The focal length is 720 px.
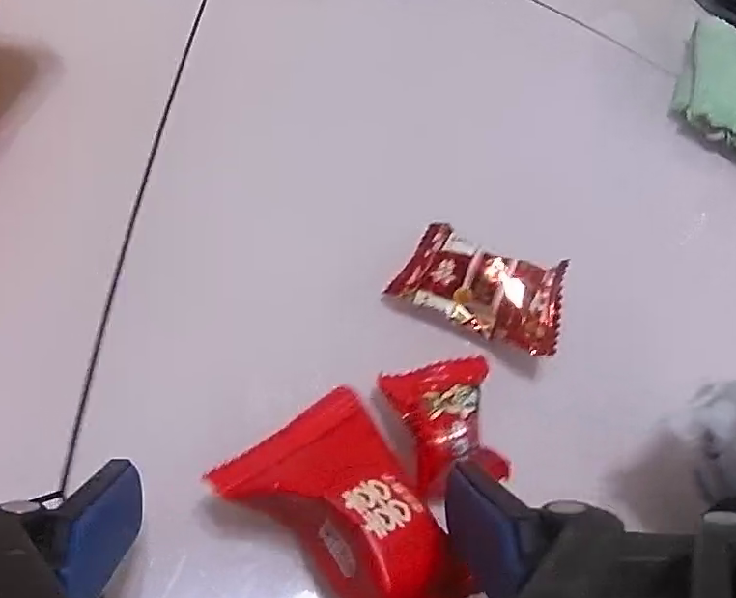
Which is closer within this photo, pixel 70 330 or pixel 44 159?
pixel 70 330

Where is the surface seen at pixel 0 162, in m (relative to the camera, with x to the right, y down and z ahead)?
(-0.131, -0.049, 0.231)

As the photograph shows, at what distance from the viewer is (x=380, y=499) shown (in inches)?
5.98

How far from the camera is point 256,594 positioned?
0.545 feet

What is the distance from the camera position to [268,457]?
0.166 meters

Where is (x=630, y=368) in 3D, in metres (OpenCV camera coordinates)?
(0.089, 0.023, 0.231)

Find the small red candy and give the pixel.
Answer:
(440, 417)

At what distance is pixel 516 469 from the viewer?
201mm

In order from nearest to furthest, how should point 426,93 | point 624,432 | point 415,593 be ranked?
point 415,593 → point 624,432 → point 426,93

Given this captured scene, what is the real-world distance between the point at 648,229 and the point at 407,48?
0.134 m

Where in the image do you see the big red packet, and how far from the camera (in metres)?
(353, 519), 0.147 metres

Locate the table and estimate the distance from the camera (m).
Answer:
(411, 74), 0.303 m

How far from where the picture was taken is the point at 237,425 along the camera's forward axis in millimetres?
192

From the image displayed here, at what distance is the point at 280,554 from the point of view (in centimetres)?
17.4

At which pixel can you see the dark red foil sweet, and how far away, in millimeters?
(474, 292), 222 millimeters

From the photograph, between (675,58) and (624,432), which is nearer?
(624,432)

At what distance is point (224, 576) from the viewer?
16.7 centimetres

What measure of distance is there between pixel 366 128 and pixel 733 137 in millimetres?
181

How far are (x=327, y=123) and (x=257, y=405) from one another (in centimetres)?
12.4

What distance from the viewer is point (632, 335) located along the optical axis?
0.240 metres

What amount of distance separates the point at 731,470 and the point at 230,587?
0.132 meters
